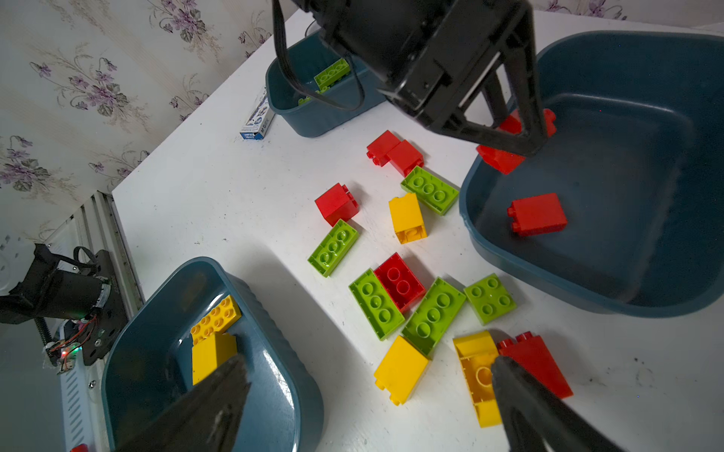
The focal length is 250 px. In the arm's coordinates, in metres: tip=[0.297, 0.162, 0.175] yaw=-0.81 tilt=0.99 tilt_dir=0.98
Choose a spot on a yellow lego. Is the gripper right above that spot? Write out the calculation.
Yellow lego: at (478, 372)
Spot straight below the gripper: (416, 367)
Offset right in the image ≈ 0.040 m
Offset up in the image ≈ -0.002 m
Image right, in the arm's axes = (cos(yaw), sin(yaw)) = (cos(-0.81), sin(-0.81)) = (0.689, -0.724)
Image up, in the arm's axes = (-sin(yaw), cos(yaw)) = (0.724, 0.689)
Move = offset right × image right + offset up × image up = 0.040 × (0.689, -0.724) + (-0.002) × (0.724, 0.689) = (0.026, -0.030) m
Target = tip + move = (0.297, 0.162) + (0.026, -0.030) = (0.323, 0.132) m
Length of the move = √(0.026² + (-0.030)²) = 0.040 m
Lined up (within 0.02 m)? 0.040 ≥ 0.02, so no
